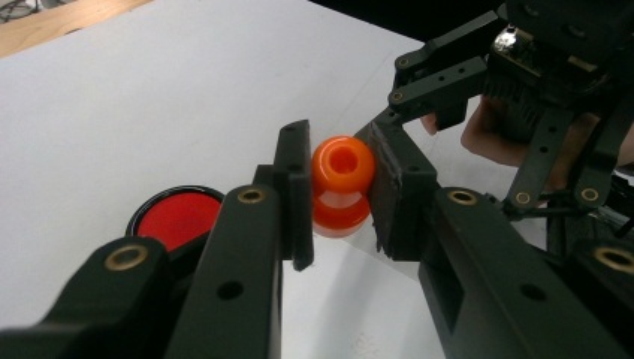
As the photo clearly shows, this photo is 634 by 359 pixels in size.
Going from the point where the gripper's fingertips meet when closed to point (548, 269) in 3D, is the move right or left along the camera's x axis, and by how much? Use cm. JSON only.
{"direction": "right", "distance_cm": 3.6}

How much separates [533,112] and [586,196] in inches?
1.84

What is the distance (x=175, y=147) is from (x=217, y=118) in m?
0.047

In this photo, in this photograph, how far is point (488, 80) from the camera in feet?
0.529

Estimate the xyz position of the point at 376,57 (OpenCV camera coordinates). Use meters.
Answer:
(0.074, -0.153, 0.405)

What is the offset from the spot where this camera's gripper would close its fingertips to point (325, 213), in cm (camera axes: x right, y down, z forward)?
(-0.2, 1.6, 0.6)

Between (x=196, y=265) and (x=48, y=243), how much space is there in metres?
0.181

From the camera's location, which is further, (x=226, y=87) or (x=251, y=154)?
(x=226, y=87)

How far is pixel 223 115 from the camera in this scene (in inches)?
11.57

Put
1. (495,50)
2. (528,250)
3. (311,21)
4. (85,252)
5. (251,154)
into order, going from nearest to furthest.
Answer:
1. (528,250)
2. (495,50)
3. (85,252)
4. (251,154)
5. (311,21)

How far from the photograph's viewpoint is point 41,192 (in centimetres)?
21.8

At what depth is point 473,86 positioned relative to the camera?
0.164 meters

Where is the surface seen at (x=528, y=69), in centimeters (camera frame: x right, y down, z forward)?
(9.5, -5.0, 14.5)

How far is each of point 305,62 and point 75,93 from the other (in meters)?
0.226

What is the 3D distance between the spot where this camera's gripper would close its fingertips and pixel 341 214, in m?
0.019

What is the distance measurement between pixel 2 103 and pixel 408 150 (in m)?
0.332

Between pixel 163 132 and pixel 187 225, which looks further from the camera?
pixel 163 132

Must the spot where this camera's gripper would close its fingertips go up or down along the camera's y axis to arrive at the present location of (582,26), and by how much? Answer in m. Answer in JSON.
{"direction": "up", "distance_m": 0.056}

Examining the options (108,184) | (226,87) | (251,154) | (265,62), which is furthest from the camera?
(265,62)

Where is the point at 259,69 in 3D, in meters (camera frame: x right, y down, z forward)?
(-0.062, -0.119, 0.350)

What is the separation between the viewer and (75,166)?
0.771 feet

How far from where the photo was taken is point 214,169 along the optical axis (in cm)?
25.3

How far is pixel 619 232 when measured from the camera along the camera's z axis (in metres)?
1.270

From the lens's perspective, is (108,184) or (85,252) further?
(108,184)

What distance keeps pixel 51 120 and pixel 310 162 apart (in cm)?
27.2

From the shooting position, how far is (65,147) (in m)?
0.244

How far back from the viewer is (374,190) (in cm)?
10.7
